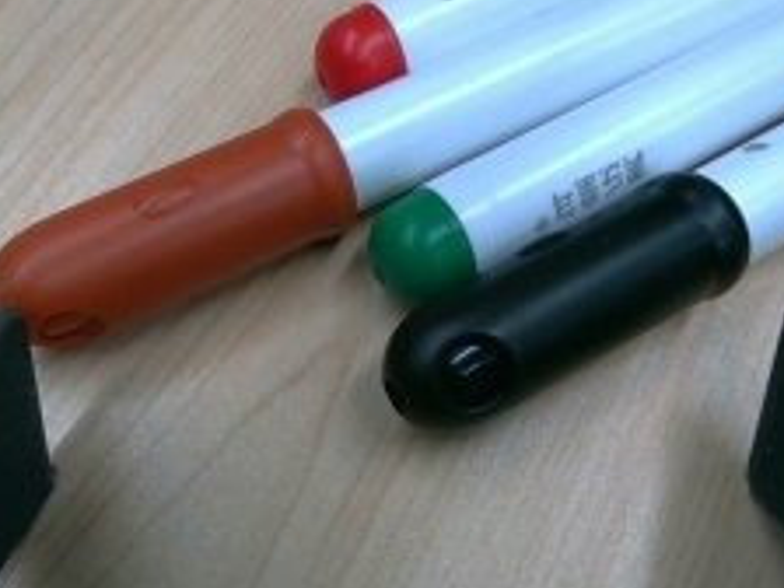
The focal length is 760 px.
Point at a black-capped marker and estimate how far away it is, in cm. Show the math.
Pixel: (572, 295)
Edge pixels: (390, 394), (736, 209)
Span in the image = sqrt((736 - 390)^2 + (394 - 209)^2) = 392 px
Real span ≈ 4.8 cm
Distance from the camera = focal length * real span / span in the image = 760 * 4.8 / 392 = 9.3 cm
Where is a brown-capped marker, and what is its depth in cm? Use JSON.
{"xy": [180, 232], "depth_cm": 9.3}
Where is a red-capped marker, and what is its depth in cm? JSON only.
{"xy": [372, 43], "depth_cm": 10.5}
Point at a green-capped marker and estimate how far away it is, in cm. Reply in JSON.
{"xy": [656, 162], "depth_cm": 10.0}
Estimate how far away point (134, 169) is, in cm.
11.4
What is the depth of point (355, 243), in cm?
10.9
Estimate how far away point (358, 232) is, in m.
0.11
